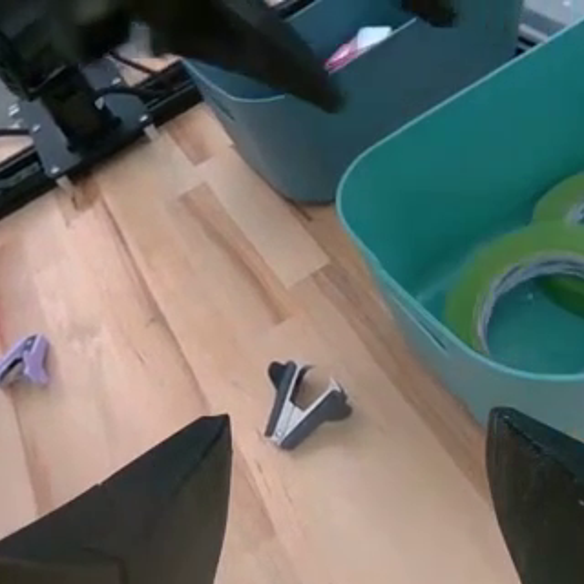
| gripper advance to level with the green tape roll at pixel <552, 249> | 24.8 centimetres. |
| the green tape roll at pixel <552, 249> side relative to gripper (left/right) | Right. |
